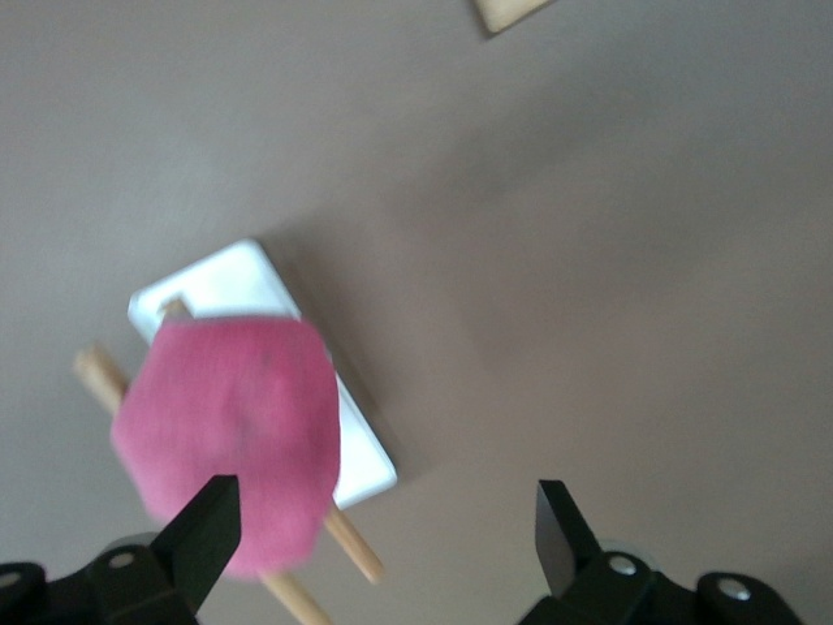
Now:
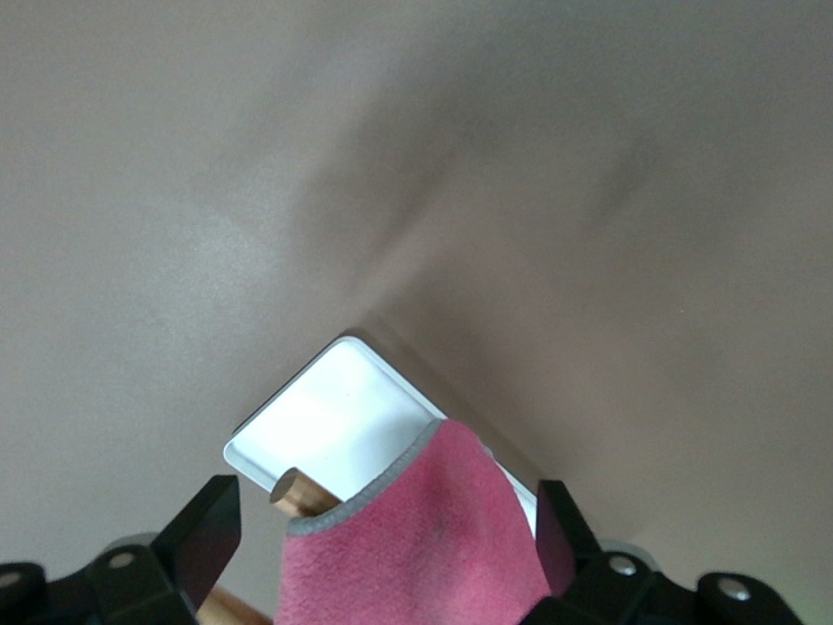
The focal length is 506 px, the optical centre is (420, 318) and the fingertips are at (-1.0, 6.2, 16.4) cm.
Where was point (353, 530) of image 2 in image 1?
[205, 330]
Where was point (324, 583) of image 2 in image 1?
[174, 361]
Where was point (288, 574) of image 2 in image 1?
[154, 348]
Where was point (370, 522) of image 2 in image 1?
[214, 333]
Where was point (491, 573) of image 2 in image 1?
[294, 409]
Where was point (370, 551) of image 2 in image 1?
[210, 351]
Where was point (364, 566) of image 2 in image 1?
[206, 355]
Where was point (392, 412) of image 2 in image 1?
[266, 308]
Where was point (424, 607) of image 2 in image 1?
[240, 402]
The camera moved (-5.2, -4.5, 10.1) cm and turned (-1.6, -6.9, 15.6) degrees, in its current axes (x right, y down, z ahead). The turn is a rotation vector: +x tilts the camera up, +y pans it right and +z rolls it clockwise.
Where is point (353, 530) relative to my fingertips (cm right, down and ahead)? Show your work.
In image 1: (205, 330)
Lens distortion: small
Corrected for the turn = (205, 330) rotated by (1.6, 6.9, -15.6) degrees = (282, 363)
Parallax in y = 363 - 530 = -167 px
Pixels from centre = 363 - 318 = 45 px
Depth = (focal length * move down - pixels from centre * move ahead) / parallax = (506 * (-4.5) - 45 * 10.1) / (-167) = (-2277 - 454.5) / (-167) = -2731.5 / (-167) = 16.4 cm
Right of the camera = (x - centre x) * depth / focal length = (353 - 420) * 16.4 / 506 = -2.2 cm
Down from the camera = (y - centre y) * depth / focal length = (530 - 318) * 16.4 / 506 = 6.9 cm
Offset = (right, down, depth) - fingertips = (-2.2, 6.9, 16.4) - (-1.0, 6.2, 16.4) = (-1.2, 0.7, 0.0) cm
Between the fingers? yes
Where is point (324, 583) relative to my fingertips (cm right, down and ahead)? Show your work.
In image 1: (174, 361)
Lens distortion: small
Corrected for the turn = (174, 361) rotated by (1.6, 6.9, -15.6) degrees = (263, 399)
Parallax in y = 399 - 583 = -184 px
Pixels from centre = 399 - 318 = 81 px
Depth = (focal length * move down - pixels from centre * move ahead) / parallax = (506 * (-4.5) - 81 * 10.1) / (-184) = (-2277 - 818.1) / (-184) = -3095.1 / (-184) = 16.8 cm
Right of the camera = (x - centre x) * depth / focal length = (324 - 420) * 16.8 / 506 = -3.2 cm
Down from the camera = (y - centre y) * depth / focal length = (583 - 318) * 16.8 / 506 = 8.8 cm
Offset = (right, down, depth) - fingertips = (-3.2, 8.8, 16.8) - (-1.0, 6.2, 16.4) = (-2.2, 2.6, 0.4) cm
Between the fingers? no
